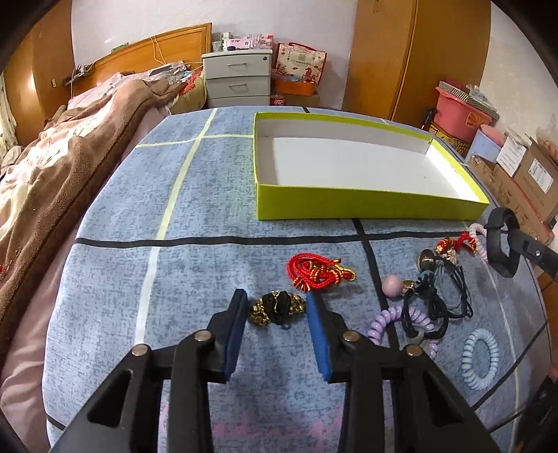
(1) how far between the point at (306, 383) and the point at (445, 337)
a) 5.0 centimetres b) 10.6 centimetres c) 22.8 centimetres d) 2.3 centimetres
Solution: b
(2) What is the depth value of the point at (240, 380)?
a) 18.8 centimetres b) 9.6 centimetres c) 36.6 centimetres d) 71.4 centimetres
Solution: b
(3) please estimate depth for the point at (284, 133)
a) 8.2 centimetres b) 14.2 centimetres c) 24.6 centimetres
Solution: c
(4) How far apart are the point at (396, 236) and the point at (274, 298) in real space, point to point?
a) 11.4 centimetres b) 6.5 centimetres c) 35.0 centimetres d) 19.9 centimetres
Solution: a
(5) Camera distance of the point at (306, 383)?
a) 4.8 centimetres b) 9.6 centimetres
Solution: b
